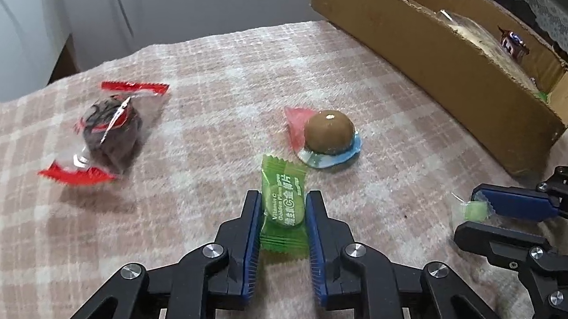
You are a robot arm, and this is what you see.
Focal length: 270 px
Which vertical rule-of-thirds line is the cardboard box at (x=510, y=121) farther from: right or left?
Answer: left
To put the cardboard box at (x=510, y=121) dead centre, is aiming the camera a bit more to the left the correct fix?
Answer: no
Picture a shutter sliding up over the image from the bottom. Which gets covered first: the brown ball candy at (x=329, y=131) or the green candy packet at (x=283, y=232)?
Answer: the green candy packet
